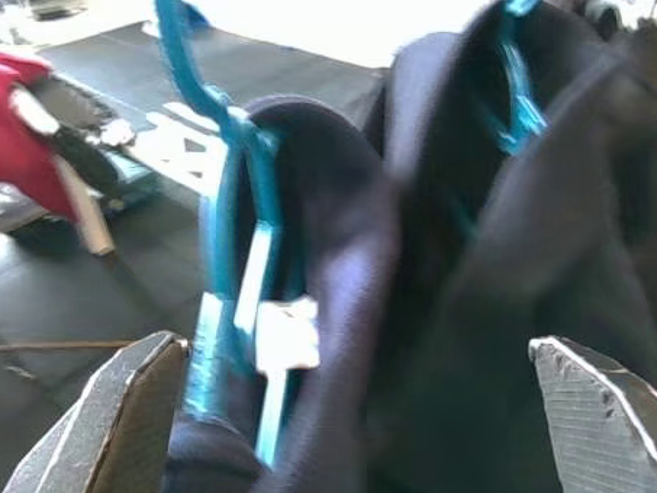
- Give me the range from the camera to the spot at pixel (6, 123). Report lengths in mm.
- 985 mm
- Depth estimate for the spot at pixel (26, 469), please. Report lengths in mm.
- 71 mm
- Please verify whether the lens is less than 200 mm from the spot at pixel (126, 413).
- yes
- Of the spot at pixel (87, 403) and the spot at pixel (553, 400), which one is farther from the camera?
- the spot at pixel (553, 400)
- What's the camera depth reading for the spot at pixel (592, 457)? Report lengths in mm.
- 88 mm
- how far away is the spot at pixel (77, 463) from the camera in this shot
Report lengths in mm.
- 71 mm
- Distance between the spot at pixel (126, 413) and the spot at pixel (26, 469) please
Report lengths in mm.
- 13 mm
